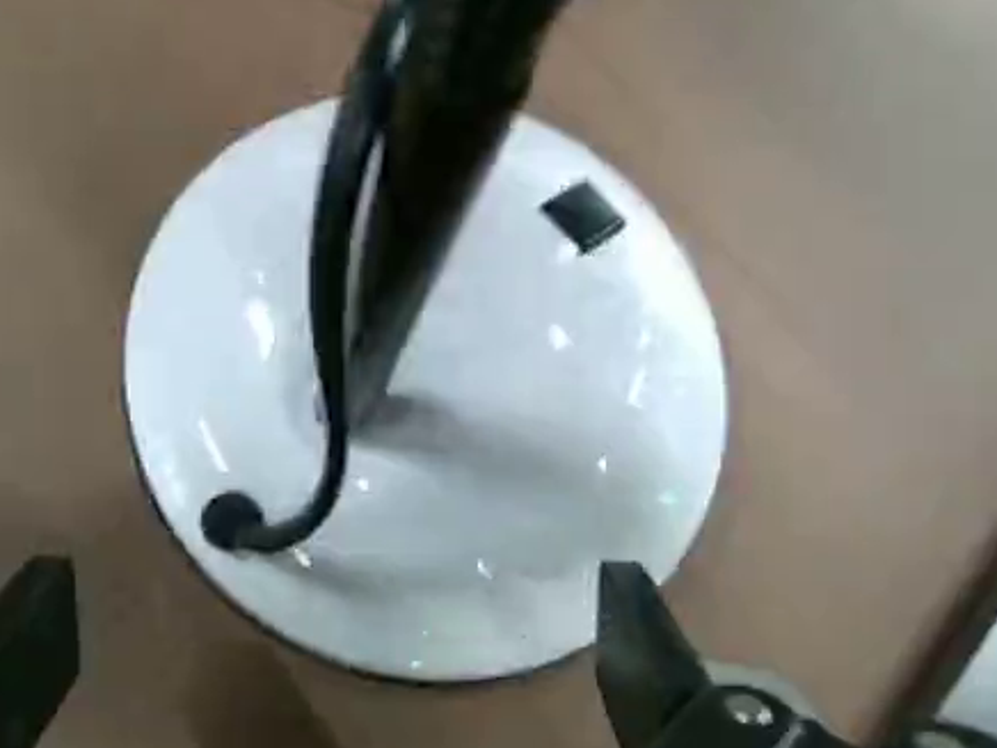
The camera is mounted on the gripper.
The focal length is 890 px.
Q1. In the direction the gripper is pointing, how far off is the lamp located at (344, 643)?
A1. Close to 17 millimetres.

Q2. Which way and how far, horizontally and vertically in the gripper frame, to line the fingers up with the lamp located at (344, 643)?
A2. Go 1 millimetre left and 23 millimetres down.

